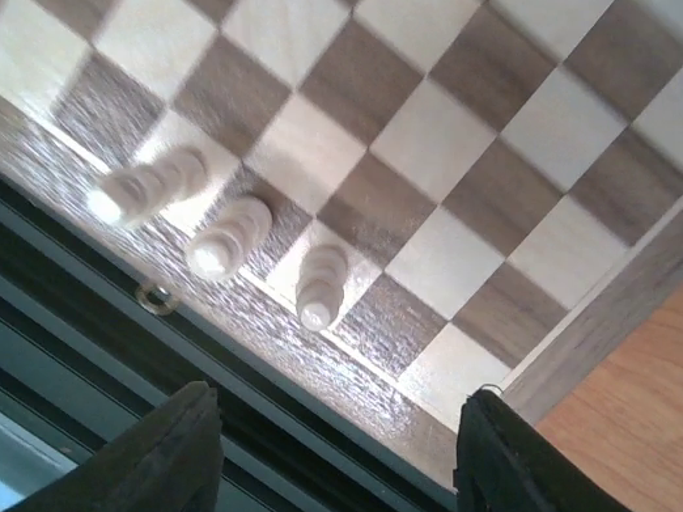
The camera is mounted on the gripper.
**What's the depth to pixel 508,351? (Unit: inches) Round it.**
7

**Estimate how far from the lens pixel 1,236 is. (Unit: inches) Round it.**
9

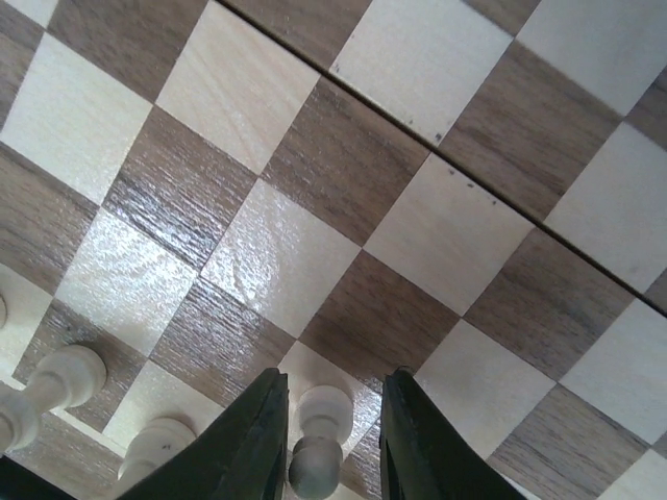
**What's the depth to pixel 423,17? (Unit: inches) Round it.**
4

**Estimate how far from the lens pixel 258,140 is. (Unit: inches) Round it.**
4

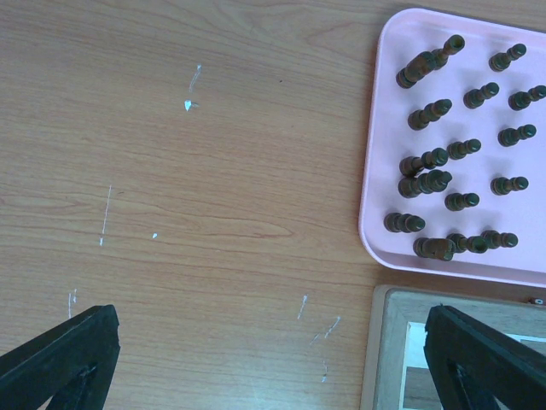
**What's the depth to pixel 387,107? (Unit: inches) Round it.**
11

**Estimate how far from the lens pixel 383,216 is. (Unit: inches) Round it.**
11

